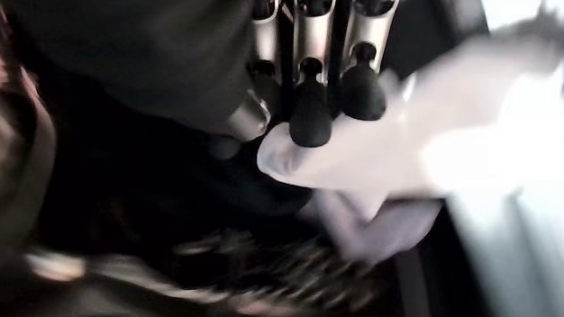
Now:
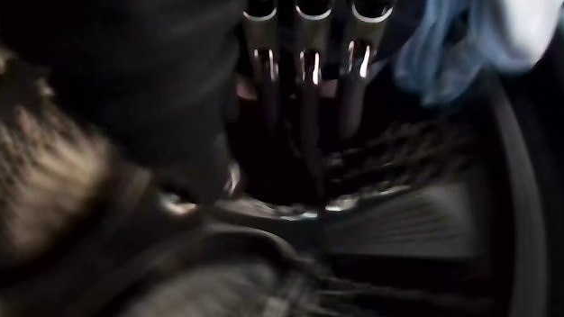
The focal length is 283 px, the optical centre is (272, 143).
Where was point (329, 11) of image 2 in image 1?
on the gripper
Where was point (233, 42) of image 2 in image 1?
on the gripper
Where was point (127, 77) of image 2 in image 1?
on the gripper
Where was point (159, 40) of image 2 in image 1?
on the gripper
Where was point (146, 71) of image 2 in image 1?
on the gripper
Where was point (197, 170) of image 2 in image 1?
on the gripper
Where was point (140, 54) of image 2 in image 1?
on the gripper
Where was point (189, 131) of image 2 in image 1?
on the gripper
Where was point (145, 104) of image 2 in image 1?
on the gripper
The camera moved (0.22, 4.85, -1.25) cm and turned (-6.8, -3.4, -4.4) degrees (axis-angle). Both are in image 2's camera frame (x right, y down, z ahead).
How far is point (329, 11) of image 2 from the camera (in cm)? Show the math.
In image 1: it moves with the camera, so can't triangulate
Depth by eye ≈ 9.4 cm
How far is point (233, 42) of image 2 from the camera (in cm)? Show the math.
In image 1: it moves with the camera, so can't triangulate
Depth by eye ≈ 7.9 cm
